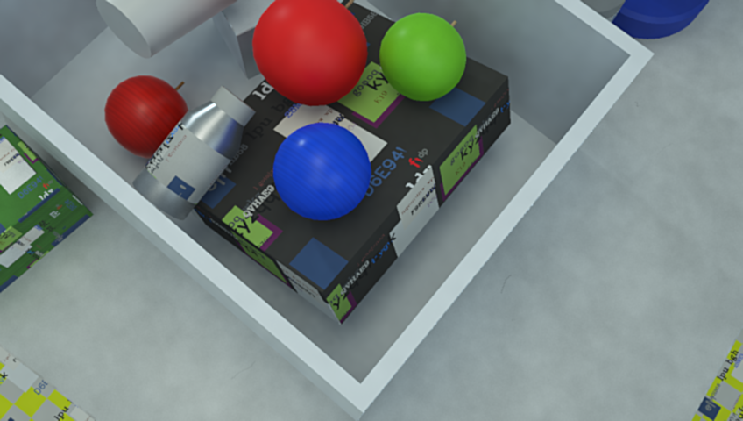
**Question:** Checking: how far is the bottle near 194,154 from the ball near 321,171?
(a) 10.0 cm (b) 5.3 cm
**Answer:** (a)

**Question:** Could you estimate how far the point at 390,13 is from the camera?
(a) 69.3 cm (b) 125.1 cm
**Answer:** (a)

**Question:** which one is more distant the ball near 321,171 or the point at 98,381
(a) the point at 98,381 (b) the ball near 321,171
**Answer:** (a)

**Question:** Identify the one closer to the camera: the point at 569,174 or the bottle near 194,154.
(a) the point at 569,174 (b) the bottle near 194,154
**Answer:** (b)

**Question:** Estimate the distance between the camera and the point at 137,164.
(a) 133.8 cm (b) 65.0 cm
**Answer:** (b)

